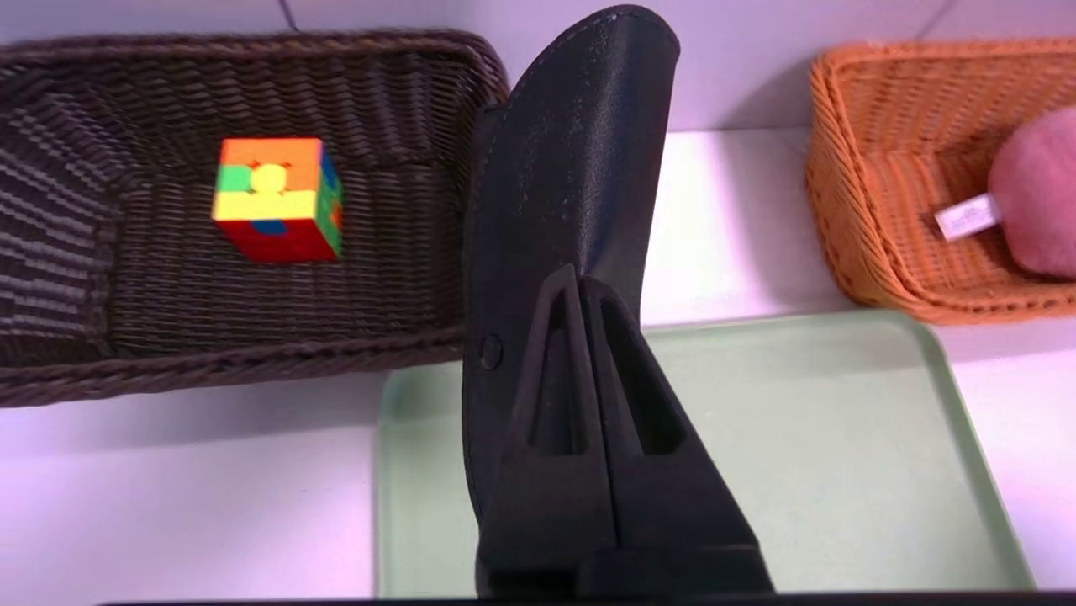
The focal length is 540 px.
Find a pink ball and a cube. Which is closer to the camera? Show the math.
Pink ball: at (1039, 201), depth ~ 37.1 cm
Cube: at (273, 201), depth ~ 30.5 cm
Depths: 30.5 < 37.1
Answer: cube
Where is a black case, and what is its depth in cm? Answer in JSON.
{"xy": [581, 142], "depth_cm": 12.0}
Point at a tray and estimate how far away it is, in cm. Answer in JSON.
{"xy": [798, 438], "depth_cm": 35.6}
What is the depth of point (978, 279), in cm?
40.6
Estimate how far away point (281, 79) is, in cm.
31.9
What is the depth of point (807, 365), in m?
0.375
